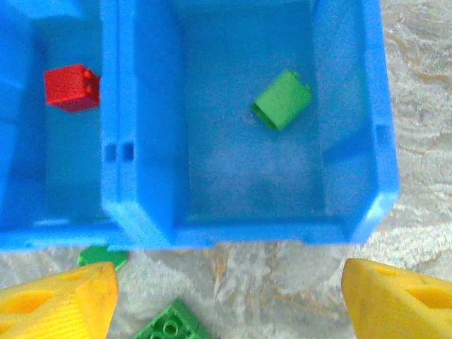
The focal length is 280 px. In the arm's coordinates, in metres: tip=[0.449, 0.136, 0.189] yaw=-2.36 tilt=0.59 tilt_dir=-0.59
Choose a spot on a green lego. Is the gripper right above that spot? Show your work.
Green lego: pixel (282, 108)
Where the gripper would land: (249, 238)
Offset right in the image: about 0.030 m
Offset up in the image: about 0.105 m
Image right, in the arm's axes = (cos(yaw), sin(yaw)) = (cos(-2.36), sin(-2.36)) = (-0.710, -0.704)
Image up, in the arm's axes = (-sin(yaw), cos(yaw)) = (0.704, -0.710)
Move = offset right * image right + offset up * image up = 0.030 * (-0.710, -0.704) + 0.105 * (0.704, -0.710) = (0.053, -0.096) m
Goal = tip + move = (0.449, 0.136) + (0.053, -0.096) = (0.502, 0.040) m
Length of the move = sqrt(0.053^2 + (-0.096)^2) = 0.110 m
Lined up (within 0.02 m)? 0.110 >= 0.02, so no
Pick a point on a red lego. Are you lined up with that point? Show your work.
Red lego: pixel (70, 88)
Where the gripper would land: (249, 238)
Offset right in the image: about -0.162 m
Offset up in the image: about 0.135 m
Image right, in the arm's axes = (cos(yaw), sin(yaw)) = (cos(-2.36), sin(-2.36)) = (-0.710, -0.704)
Image up, in the arm's axes = (-sin(yaw), cos(yaw)) = (0.704, -0.710)
Move = offset right * image right + offset up * image up = -0.162 * (-0.710, -0.704) + 0.135 * (0.704, -0.710) = (0.210, 0.018) m
Goal = tip + move = (0.449, 0.136) + (0.210, 0.018) = (0.659, 0.154) m
Length of the move = sqrt(0.210^2 + 0.018^2) = 0.211 m
Lined up (within 0.02 m)? 0.211 >= 0.02, so no
